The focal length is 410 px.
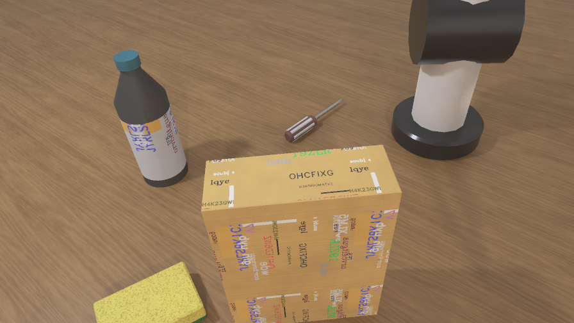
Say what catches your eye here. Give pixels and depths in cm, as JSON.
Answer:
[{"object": "bottle", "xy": [148, 123], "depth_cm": 53.1}, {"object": "screwdriver", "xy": [306, 124], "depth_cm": 67.4}, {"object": "sponge", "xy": [154, 300], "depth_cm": 44.2}, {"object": "box", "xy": [302, 232], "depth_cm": 33.7}]

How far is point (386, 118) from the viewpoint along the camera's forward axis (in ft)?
2.317

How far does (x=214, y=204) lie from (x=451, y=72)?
0.396 meters

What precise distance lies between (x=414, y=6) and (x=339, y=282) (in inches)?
15.39

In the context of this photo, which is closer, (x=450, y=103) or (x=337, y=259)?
(x=337, y=259)

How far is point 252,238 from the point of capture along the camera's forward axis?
0.337 metres

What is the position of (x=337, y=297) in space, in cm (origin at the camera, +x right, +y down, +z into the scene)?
(5.2, 13.9, 41.4)

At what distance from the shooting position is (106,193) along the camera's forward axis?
60.5 cm

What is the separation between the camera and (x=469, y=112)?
0.649 m

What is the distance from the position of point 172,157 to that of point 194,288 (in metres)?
0.206

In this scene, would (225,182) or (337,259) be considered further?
(337,259)

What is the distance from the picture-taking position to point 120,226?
1.827 ft

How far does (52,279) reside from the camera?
0.500 m

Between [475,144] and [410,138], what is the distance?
10.0cm

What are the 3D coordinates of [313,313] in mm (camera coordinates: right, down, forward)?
(28, 161, 432)

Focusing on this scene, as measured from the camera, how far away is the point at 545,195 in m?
0.560

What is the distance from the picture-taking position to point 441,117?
0.600m

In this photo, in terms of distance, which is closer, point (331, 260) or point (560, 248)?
point (331, 260)
